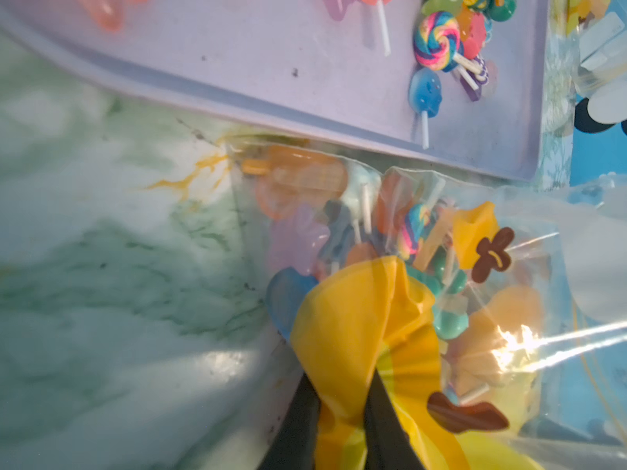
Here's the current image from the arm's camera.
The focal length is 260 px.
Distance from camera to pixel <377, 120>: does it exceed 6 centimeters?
Yes
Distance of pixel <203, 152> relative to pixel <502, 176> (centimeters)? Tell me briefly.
Roughly 24.0 centimeters in a straight line.
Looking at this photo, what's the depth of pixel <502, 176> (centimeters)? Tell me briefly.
Roughly 21.5 centimeters from the viewpoint.
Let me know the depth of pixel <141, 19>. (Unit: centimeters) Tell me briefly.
The camera is 6.4 centimeters from pixel <141, 19>.
